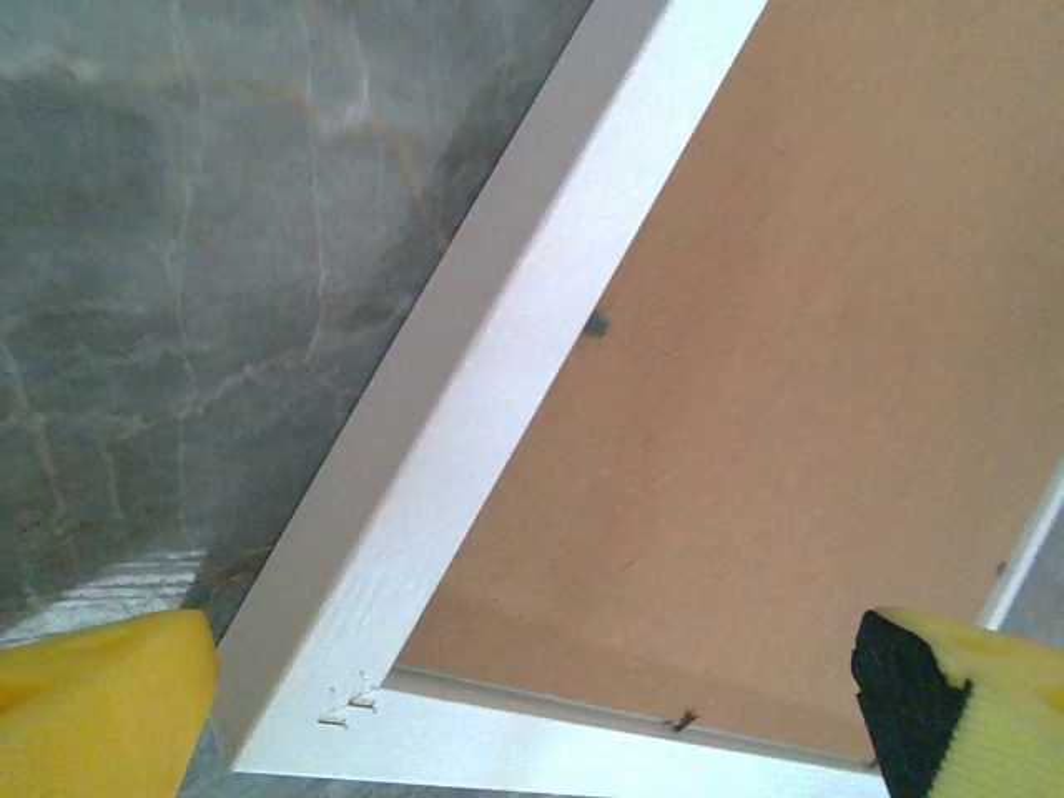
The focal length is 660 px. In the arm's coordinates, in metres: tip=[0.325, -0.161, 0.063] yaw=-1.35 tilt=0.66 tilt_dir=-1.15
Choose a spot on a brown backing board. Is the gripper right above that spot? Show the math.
Brown backing board: at (807, 433)
Spot straight below the gripper: (445, 565)
Gap right in the picture ≈ 0.129 m
Gap up in the picture ≈ -0.011 m (measured parallel to the ground, though from here the point appears above the landing spot)
Picture right, in the arm's axes = (cos(yaw), sin(yaw)) = (cos(-1.35), sin(-1.35)) = (0.219, -0.976)
Picture up, in the arm's axes = (-sin(yaw), cos(yaw)) = (0.976, 0.219)
Move = gap right × picture right + gap up × picture up = 0.129 × (0.219, -0.976) + (-0.011) × (0.976, 0.219) = (0.018, -0.128) m
Goal = tip + move = (0.325, -0.161) + (0.018, -0.128) = (0.343, -0.289) m
Length of the move = √(0.018² + (-0.128)²) = 0.129 m
Lined up (within 0.02 m)? 0.129 ≥ 0.02, so no
